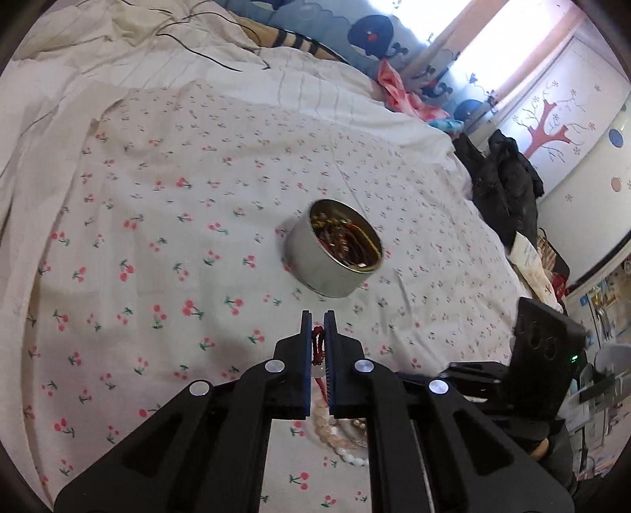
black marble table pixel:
not in the image
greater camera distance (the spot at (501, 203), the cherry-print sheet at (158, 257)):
the spot at (501, 203)
